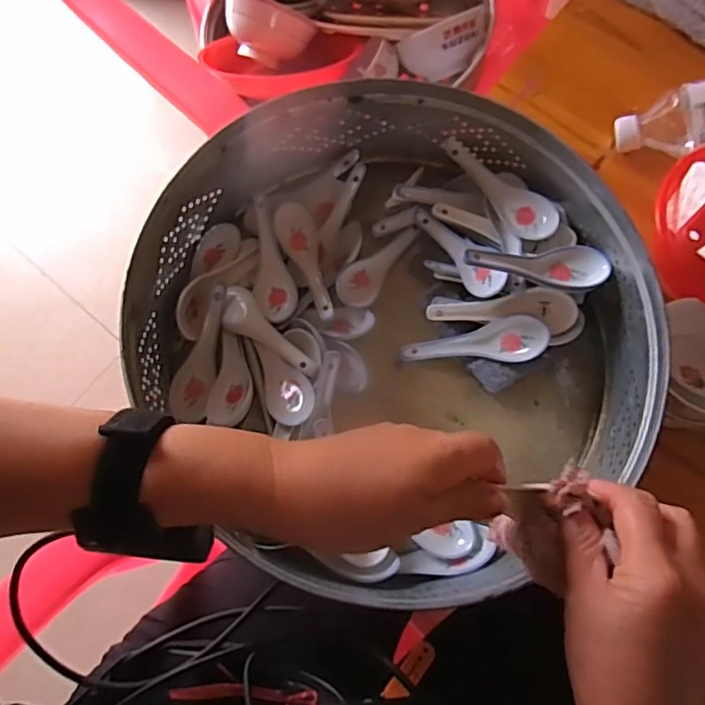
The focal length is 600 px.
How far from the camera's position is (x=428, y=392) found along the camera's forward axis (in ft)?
1.745

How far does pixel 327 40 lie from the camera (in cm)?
72.8

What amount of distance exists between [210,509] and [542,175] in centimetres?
40.1

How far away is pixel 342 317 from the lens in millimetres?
546

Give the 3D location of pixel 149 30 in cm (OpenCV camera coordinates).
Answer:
(-19.6, -31.0, 57.7)

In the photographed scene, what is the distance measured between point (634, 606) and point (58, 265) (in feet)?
3.966

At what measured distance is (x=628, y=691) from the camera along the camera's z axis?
0.287 metres

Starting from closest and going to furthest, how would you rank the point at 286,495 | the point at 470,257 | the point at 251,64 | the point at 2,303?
the point at 286,495 → the point at 470,257 → the point at 251,64 → the point at 2,303

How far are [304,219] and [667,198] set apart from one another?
32.0 centimetres

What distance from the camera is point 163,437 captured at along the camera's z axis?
0.285 metres

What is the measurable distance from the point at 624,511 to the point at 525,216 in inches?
11.27

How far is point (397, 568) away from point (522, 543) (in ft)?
0.442

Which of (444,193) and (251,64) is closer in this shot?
(444,193)

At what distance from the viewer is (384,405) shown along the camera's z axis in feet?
1.751

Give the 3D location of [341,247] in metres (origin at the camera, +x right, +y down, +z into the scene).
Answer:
(-0.011, -0.098, 0.557)

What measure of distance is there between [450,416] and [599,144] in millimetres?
313

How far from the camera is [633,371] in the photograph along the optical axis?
46.7 cm

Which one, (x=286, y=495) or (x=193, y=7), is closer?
(x=286, y=495)

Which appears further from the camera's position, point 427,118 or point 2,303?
point 2,303

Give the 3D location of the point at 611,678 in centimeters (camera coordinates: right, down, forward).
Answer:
(12.6, 15.9, 29.2)

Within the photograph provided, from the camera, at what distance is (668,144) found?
0.578 m

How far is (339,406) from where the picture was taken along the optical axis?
53.7 cm

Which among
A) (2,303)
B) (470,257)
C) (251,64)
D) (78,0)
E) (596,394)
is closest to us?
(470,257)
